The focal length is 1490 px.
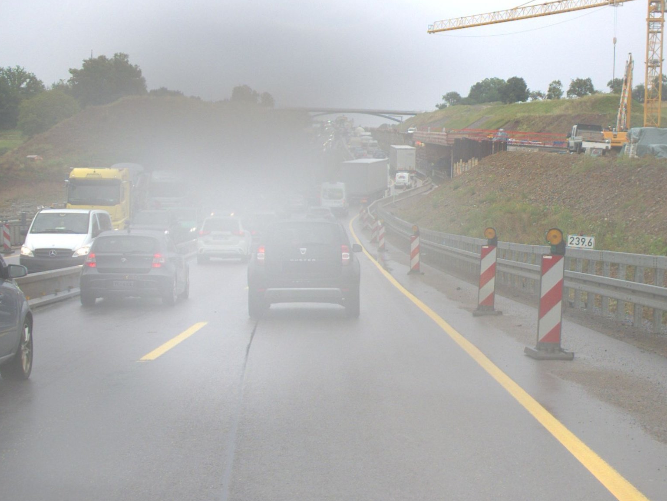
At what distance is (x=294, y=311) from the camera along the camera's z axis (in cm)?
2309

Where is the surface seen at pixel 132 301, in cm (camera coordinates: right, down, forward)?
(-353, 88, 2623)

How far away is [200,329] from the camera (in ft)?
69.2

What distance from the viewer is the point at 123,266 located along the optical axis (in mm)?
26175

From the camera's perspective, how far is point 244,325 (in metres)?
22.8

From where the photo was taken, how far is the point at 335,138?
23046 mm

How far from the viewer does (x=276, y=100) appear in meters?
23.0

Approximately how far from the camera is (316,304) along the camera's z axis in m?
23.2

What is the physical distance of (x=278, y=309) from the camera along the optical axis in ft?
75.5

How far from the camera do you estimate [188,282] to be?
2651 cm
